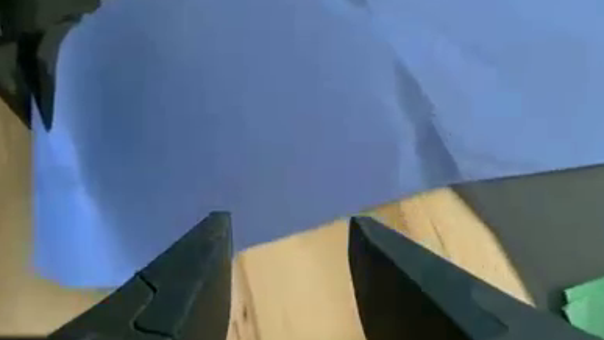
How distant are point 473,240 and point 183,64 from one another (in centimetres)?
23.3

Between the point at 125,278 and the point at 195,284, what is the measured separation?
0.258m

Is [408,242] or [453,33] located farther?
[453,33]

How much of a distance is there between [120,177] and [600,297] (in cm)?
30.8

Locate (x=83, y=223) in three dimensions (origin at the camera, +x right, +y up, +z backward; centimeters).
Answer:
(-14.0, -3.5, -31.3)

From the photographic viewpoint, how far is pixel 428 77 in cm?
37.9

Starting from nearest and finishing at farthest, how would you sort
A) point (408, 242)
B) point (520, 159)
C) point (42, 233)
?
point (408, 242), point (42, 233), point (520, 159)

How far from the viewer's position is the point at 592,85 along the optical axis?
0.389m

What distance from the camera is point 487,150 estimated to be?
1.185 ft

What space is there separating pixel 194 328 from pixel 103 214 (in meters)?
0.279

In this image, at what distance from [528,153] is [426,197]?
80 millimetres

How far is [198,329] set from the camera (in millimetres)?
68

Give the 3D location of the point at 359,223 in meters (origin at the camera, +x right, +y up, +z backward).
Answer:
(0.011, -0.011, -0.104)

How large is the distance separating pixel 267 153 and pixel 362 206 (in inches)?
2.84

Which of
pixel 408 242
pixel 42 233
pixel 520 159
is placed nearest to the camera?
pixel 408 242

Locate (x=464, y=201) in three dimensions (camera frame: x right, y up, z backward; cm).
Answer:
(10.5, -2.1, -34.5)

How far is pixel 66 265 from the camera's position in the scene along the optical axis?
0.300 m

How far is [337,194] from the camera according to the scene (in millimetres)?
339

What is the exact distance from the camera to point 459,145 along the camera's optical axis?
0.360 meters

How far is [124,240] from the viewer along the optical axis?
31.3 cm

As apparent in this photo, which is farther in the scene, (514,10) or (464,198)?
(514,10)

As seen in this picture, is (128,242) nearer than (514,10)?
Yes

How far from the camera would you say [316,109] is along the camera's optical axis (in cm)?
36.1
